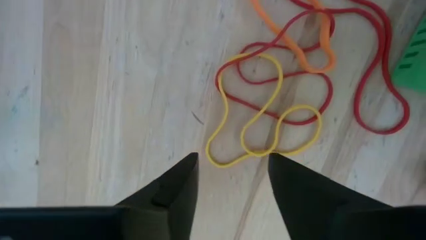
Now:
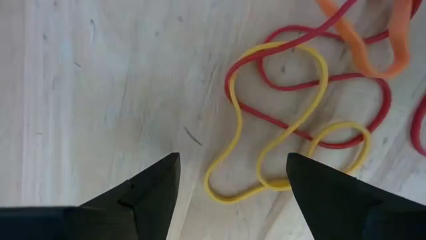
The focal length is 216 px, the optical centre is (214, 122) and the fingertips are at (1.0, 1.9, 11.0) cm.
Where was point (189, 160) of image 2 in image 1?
[195, 135]
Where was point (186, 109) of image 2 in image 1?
[192, 99]
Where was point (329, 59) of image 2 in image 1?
[283, 62]
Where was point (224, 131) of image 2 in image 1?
[217, 113]
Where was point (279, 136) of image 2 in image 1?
[255, 115]
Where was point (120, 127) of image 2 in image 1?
[151, 113]
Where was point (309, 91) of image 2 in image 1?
[273, 84]
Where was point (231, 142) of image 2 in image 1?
[221, 122]
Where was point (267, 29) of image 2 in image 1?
[241, 45]
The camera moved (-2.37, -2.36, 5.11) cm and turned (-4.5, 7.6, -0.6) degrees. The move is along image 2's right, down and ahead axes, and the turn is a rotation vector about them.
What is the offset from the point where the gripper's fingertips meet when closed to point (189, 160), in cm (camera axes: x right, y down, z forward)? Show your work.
Match in image 1: (195, 135)
Lens distortion: small
Corrected for the turn = (195, 135) rotated by (4.5, -7.6, 0.6) degrees = (166, 118)
Disparity in y = 118 - 160 = -42 px
Pixels from centre = 118 - 122 = -4 px
Depth = (focal length · move down - pixels from centre · move ahead) / disparity = (216 · (-2.36) - (-4) · 5.11) / (-42) = (-509.76 - (-20.44)) / (-42) = -489.32 / (-42) = 11.7 cm
Right of the camera = (x - centre x) · depth / focal length = (189 - 214) · 11.7 / 216 = -1.4 cm
Down from the camera = (y - centre y) · depth / focal length = (160 - 122) · 11.7 / 216 = 2.1 cm
From the fingertips = (right, down, depth) - fingertips = (-1.4, 2.1, 11.7) - (1.0, 1.9, 11.0) = (-2.4, 0.2, 0.7) cm
Would closing now pinch that exact spot? maybe
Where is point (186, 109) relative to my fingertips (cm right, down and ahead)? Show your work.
Match in image 1: (192, 99)
Lens distortion: small
Corrected for the turn = (192, 99) rotated by (4.5, -7.6, 0.6) degrees = (162, 81)
Disparity in y = 81 - 109 = -28 px
Pixels from centre = 81 - 122 = -41 px
Depth = (focal length · move down - pixels from centre · move ahead) / disparity = (216 · (-2.36) - (-41) · 5.11) / (-28) = (-509.76 - (-209.51)) / (-28) = -300.25 / (-28) = 10.7 cm
Right of the camera = (x - centre x) · depth / focal length = (186 - 214) · 10.7 / 216 = -1.4 cm
Down from the camera = (y - centre y) · depth / focal length = (109 - 122) · 10.7 / 216 = -0.6 cm
From the fingertips = (right, down, depth) - fingertips = (-1.4, -0.6, 10.7) - (1.0, 1.9, 11.0) = (-2.4, -2.5, -0.3) cm
Would closing now pinch that exact spot? no
